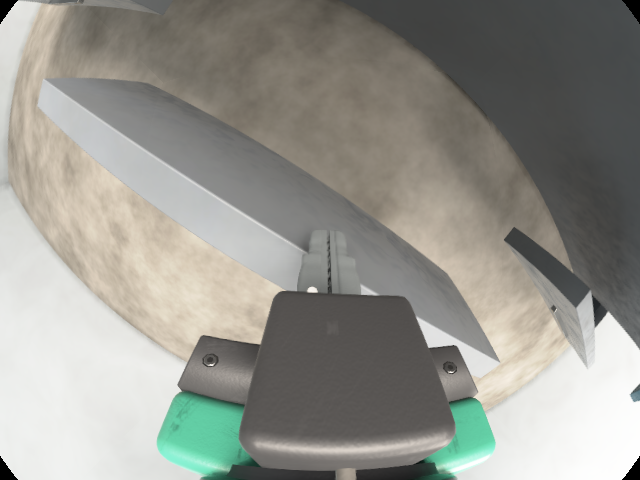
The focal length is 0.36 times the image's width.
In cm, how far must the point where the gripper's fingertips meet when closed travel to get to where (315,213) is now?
7.5

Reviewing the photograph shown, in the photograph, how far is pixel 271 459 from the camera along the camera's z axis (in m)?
0.02

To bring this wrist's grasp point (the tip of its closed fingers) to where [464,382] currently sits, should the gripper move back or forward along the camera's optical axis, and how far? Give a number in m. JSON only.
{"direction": "back", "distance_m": 0.121}

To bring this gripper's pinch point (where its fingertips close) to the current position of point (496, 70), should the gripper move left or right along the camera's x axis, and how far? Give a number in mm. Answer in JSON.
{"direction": "right", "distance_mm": 318}

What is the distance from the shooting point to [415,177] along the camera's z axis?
574mm

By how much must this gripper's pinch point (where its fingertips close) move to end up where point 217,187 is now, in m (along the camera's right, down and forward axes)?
(-0.081, -0.039, -0.010)

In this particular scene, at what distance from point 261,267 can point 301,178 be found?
182 mm

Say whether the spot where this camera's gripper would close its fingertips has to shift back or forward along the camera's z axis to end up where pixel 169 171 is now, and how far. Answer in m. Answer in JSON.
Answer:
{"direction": "back", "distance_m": 0.028}

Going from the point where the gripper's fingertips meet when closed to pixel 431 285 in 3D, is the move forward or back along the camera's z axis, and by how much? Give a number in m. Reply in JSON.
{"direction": "forward", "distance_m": 0.125}

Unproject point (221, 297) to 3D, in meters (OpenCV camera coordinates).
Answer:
(-0.368, 0.215, 0.799)

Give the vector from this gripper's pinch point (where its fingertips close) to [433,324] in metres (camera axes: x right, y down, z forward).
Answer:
(0.104, 0.081, 0.026)

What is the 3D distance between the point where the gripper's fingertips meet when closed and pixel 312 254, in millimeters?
41

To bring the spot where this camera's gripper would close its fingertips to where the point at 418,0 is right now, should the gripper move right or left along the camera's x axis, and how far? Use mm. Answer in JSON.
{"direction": "right", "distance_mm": 162}

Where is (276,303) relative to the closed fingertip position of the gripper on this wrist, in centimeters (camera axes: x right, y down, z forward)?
(-1.4, 1.3, -12.3)

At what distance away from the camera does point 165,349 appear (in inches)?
40.67

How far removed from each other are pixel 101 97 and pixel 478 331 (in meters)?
0.59

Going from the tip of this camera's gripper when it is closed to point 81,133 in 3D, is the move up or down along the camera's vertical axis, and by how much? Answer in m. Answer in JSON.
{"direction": "up", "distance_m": 0.104}

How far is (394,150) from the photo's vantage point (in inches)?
21.55

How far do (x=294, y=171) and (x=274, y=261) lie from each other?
19.6cm

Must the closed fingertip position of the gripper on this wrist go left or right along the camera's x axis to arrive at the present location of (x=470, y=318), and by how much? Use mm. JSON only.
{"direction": "right", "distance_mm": 229}
